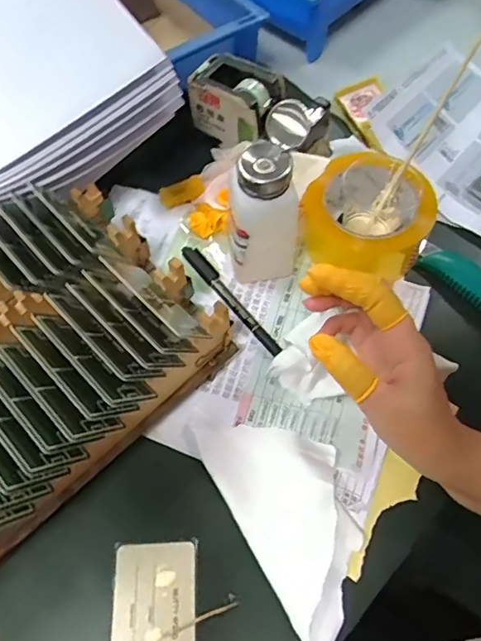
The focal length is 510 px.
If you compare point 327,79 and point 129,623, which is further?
point 327,79

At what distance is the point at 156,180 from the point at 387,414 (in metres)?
0.39

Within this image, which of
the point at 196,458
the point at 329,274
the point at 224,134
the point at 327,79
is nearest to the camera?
the point at 329,274

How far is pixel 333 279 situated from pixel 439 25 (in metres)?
0.49

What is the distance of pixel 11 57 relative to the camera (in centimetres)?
41.5

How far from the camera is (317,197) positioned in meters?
0.43

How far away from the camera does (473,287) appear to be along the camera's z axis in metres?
0.44

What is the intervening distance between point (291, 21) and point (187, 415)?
17.14 inches

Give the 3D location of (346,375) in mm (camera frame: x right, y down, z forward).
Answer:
(66, 34, 322)

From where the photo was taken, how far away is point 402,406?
323mm

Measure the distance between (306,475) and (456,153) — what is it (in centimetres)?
35.9

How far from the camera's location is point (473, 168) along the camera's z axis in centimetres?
51.4

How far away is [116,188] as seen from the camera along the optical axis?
1.663 feet

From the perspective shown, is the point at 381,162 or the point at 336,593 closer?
the point at 336,593

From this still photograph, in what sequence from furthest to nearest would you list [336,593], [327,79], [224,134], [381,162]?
[327,79]
[224,134]
[381,162]
[336,593]

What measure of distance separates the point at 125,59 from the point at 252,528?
36.9 cm

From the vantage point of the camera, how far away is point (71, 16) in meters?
0.41

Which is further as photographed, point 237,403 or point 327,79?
point 327,79

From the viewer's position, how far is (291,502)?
14.48 inches

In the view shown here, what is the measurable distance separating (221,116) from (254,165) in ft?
0.51

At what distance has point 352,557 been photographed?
1.186ft

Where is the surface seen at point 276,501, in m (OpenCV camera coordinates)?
(0.026, 0.128, 0.370)

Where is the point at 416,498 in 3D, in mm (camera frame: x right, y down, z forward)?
(129, 130, 380)
